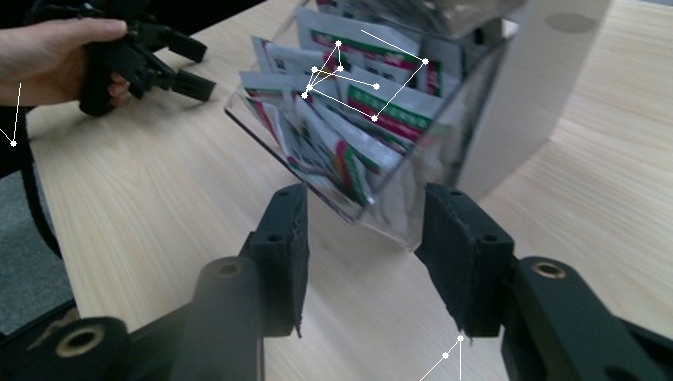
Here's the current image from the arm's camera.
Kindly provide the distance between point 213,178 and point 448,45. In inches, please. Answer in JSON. {"result_in": 8.5}
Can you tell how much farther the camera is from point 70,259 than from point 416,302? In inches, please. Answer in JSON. {"result_in": 2.3}
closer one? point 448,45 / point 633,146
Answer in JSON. {"result": "point 448,45"}
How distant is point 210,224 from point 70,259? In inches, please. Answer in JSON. {"result_in": 4.4}
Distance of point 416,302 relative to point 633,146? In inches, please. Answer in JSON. {"result_in": 8.1}
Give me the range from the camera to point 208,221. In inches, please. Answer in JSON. {"result_in": 10.5}
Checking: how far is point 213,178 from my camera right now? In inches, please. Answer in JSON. {"result_in": 11.7}
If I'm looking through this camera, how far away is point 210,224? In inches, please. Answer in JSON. {"result_in": 10.4}
